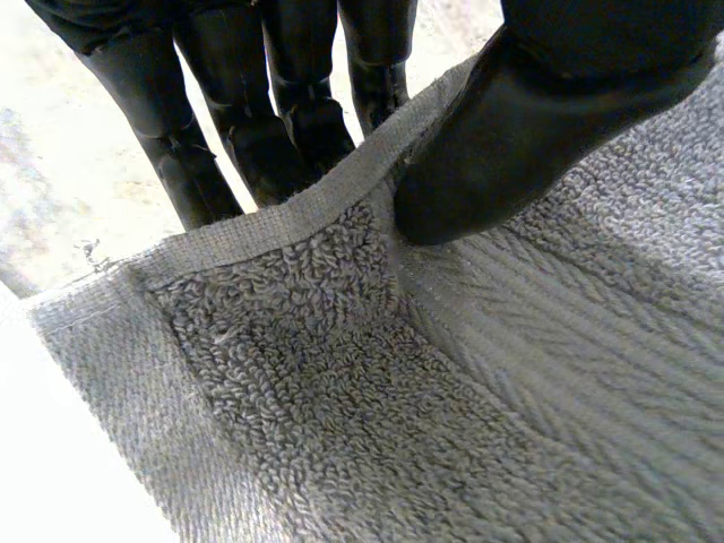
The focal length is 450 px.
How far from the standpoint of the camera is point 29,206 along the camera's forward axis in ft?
1.558

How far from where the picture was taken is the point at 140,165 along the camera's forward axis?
0.488m

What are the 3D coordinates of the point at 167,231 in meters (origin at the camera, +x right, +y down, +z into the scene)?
(-0.221, -0.050, 0.502)

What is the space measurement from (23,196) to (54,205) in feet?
0.105

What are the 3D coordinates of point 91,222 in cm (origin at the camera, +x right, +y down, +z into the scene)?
(-30.0, -5.9, 48.7)

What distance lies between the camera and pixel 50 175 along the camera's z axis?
475mm

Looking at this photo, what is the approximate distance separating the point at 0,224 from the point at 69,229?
0.223ft

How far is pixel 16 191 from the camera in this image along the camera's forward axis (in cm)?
47.1

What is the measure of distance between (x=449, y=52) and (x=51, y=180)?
0.473 meters

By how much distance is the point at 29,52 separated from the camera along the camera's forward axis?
459 millimetres

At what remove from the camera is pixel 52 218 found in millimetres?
480

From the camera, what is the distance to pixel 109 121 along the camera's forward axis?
47.8cm

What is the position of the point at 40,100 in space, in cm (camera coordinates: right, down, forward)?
(-34.1, -18.5, 46.5)

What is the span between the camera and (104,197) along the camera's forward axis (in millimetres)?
486

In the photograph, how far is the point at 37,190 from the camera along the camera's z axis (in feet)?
1.556
